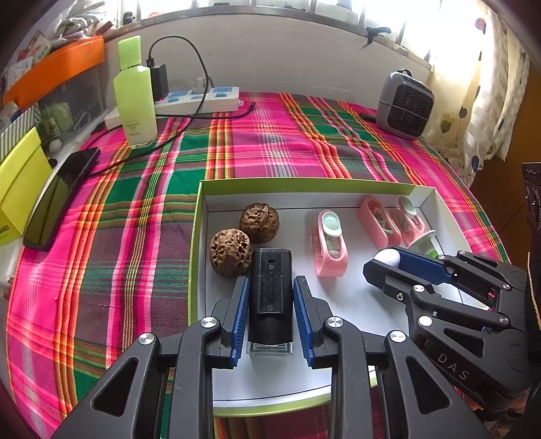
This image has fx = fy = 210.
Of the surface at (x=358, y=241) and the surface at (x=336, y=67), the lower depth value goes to the surface at (x=358, y=241).
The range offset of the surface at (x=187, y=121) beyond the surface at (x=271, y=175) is 6.6 cm.
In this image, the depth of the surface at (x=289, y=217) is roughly 17.4 cm.
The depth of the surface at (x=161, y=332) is 11.1 cm.
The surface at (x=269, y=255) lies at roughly 12.9 cm from the camera.
